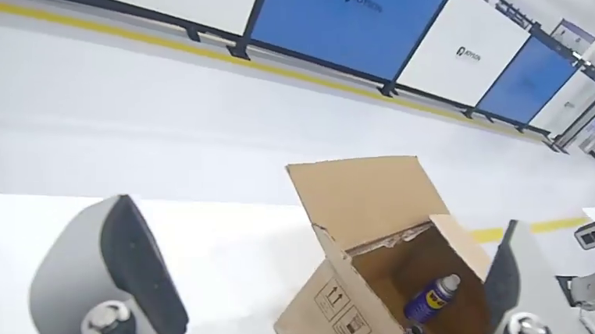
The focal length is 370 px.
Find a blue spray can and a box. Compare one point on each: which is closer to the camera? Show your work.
Blue spray can: pixel (428, 302), depth ≈ 52.9 cm
Box: pixel (331, 325), depth ≈ 41.8 cm
Compare the depths: 41.8 < 52.9
Closer to the camera: box
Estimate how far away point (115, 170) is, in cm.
131.7
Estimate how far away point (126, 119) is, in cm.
153.7
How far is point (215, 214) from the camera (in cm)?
59.8
